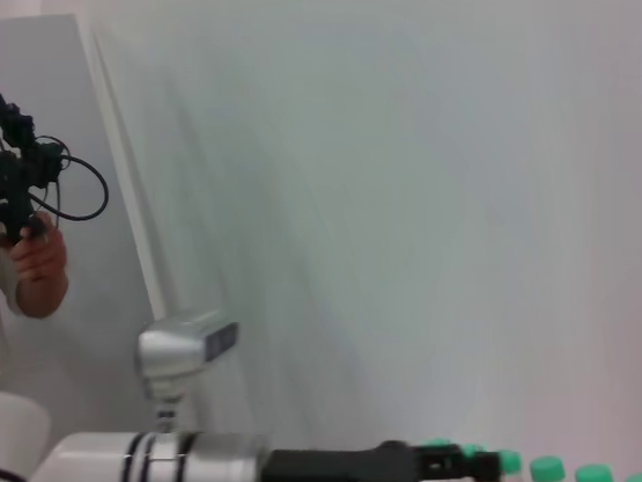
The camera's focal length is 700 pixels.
Q: the depth at pixel (271, 431) (meters)? Digits only.
A: 1.3
Q: Pixel (260, 212) to pixel (256, 386), how far (meters)? Digits only.
A: 0.4
Q: Quick check: how far is pixel (206, 90) from pixel (271, 431) (meters)? Digits only.
A: 0.7
Q: Is pixel (256, 386) less than 0.6 m away from where the picture was taken?
A: No.
Q: How far is pixel (101, 375) from me, looking through this camera (meters)? Digits only.
A: 1.9
Q: Is pixel (260, 212) or pixel (585, 191) the nearer one?
A: pixel (585, 191)
